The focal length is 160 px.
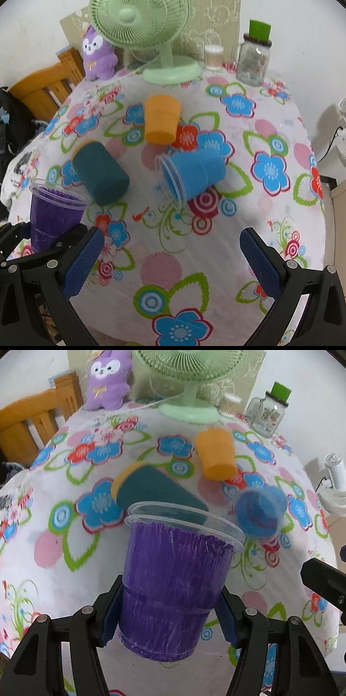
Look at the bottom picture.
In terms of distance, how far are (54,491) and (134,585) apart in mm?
252

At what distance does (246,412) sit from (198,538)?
609 mm

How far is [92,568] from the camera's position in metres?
0.179

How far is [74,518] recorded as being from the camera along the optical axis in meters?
0.206

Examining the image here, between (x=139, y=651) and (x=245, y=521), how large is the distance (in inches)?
8.54

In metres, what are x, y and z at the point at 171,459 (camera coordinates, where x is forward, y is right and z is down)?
(0.279, -0.002, -0.115)

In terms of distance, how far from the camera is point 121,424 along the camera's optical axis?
0.329 m

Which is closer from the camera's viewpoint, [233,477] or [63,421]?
[233,477]

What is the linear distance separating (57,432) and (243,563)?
1.685ft

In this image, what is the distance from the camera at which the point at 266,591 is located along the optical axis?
0.618 feet

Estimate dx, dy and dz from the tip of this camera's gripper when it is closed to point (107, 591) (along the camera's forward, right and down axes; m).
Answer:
(0.042, -0.073, 0.035)

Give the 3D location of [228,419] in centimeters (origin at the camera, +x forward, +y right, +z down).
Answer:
(40.3, 16.9, -31.6)

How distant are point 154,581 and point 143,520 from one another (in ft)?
0.101

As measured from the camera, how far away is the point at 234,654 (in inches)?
5.75

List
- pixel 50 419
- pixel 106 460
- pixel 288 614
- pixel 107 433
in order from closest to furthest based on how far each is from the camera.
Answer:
pixel 288 614 → pixel 106 460 → pixel 107 433 → pixel 50 419

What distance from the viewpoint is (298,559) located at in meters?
0.218

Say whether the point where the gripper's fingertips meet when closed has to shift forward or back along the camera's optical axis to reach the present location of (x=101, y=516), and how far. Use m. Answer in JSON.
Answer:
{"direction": "forward", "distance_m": 0.085}

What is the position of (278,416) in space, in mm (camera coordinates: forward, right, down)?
(312, 297, -307)

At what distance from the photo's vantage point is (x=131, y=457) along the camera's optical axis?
0.894 feet

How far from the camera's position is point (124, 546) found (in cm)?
19.7

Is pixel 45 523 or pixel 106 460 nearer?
pixel 45 523

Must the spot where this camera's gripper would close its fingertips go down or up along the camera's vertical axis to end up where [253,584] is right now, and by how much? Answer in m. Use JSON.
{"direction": "down", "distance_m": 0.037}

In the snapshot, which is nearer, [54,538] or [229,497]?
[54,538]

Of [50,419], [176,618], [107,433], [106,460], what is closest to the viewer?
[176,618]

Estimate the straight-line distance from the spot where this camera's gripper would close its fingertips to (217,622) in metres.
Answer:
0.103

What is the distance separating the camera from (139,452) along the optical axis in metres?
0.279

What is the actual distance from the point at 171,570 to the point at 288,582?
0.235 metres
